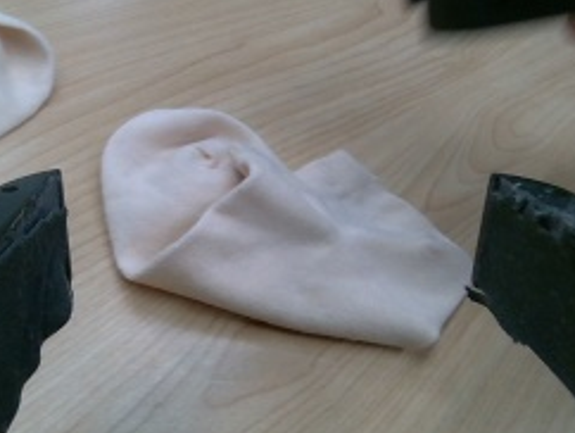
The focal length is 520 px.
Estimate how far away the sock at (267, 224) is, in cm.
18.6
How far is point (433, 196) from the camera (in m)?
0.220
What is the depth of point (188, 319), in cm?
15.4
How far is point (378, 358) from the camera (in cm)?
15.9
